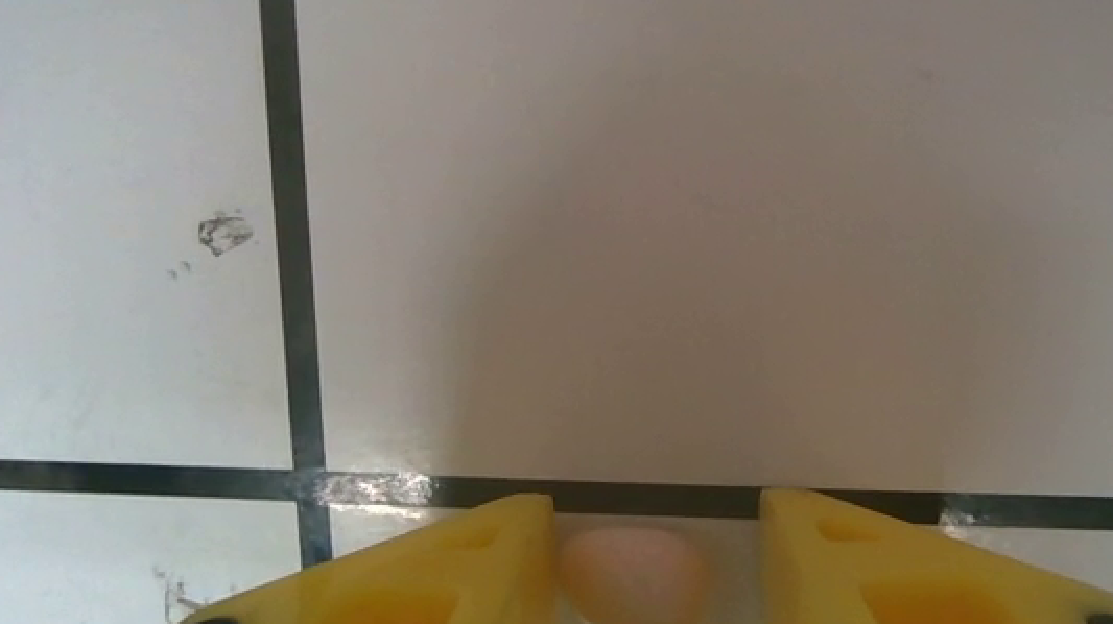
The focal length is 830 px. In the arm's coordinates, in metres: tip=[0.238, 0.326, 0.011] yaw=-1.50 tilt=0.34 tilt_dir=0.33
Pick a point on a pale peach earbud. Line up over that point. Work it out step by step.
Pale peach earbud: at (633, 581)
Where the gripper would land: (656, 534)
Error right in the picture ≈ -0.001 m
Error up in the picture ≈ -0.002 m
Picture right, in the arm's axes = (cos(yaw), sin(yaw)) = (cos(-1.50), sin(-1.50)) = (0.071, -0.997)
Picture up, in the arm's axes = (-sin(yaw), cos(yaw)) = (0.997, 0.071)
Move = error right * picture right + error up * picture up = -0.001 * (0.071, -0.997) + (-0.002) * (0.997, 0.071) = (-0.002, 0.001) m
Target = tip + move = (0.238, 0.326) + (-0.002, 0.001) = (0.236, 0.327) m
Length of the move = sqrt((-0.002)^2 + 0.001^2) = 0.002 m
Lined up before moving (within 0.02 m)? 0.002 < 0.02, so yes
